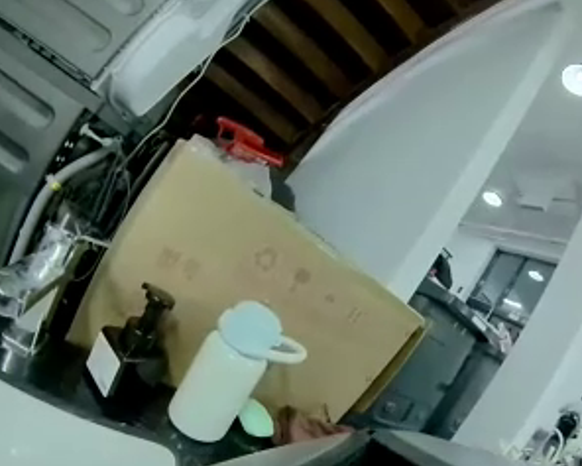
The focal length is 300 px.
[request] Find the distance between the surface at (337, 274) and the camera.
(A) 16.9 cm
(B) 46.7 cm
(C) 77.5 cm
(D) 28.1 cm
[reply] B
[request] Of the surface at (539, 115) and the surface at (244, 130), is the latter farther from the camera?
(A) No
(B) Yes
[reply] A
[request] Which lies at the greater depth: the surface at (451, 301) or the surface at (262, 26)?
(A) the surface at (262, 26)
(B) the surface at (451, 301)
[reply] A
[request] Estimate the extra distance from the camera to the surface at (439, 99) compared with the surface at (465, 113).
(A) 52.4 cm
(B) 25.6 cm
[reply] B
[request] How far off is the surface at (451, 301) from the surface at (539, 115)?
(A) 91.0 cm
(B) 160.9 cm
[reply] B
[request] Next, the distance between the surface at (262, 26) and the surface at (244, 130).
(A) 72.3 cm
(B) 143.9 cm
[reply] B
[request] Measure the surface at (465, 113) to the surface at (439, 99), straight line.
(A) 30.6 cm
(B) 17.1 cm
(C) 98.2 cm
(D) 54.8 cm
[reply] A
